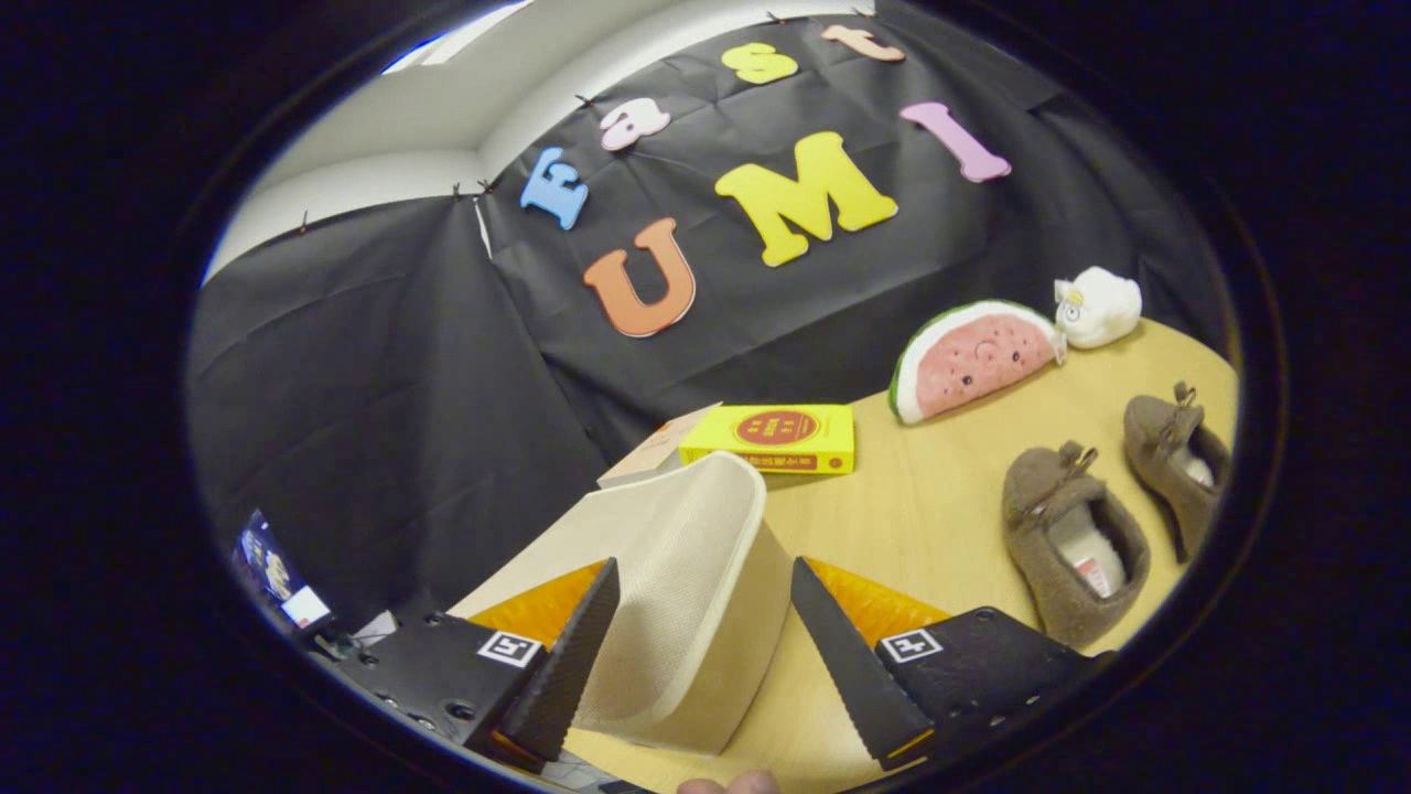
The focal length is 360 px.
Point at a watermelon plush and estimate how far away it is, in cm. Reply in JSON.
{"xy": [992, 340], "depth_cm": 39.2}
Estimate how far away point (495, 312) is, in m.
0.969
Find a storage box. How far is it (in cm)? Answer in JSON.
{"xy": [786, 437], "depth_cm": 50.1}
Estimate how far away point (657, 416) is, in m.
1.001
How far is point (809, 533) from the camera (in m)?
0.365
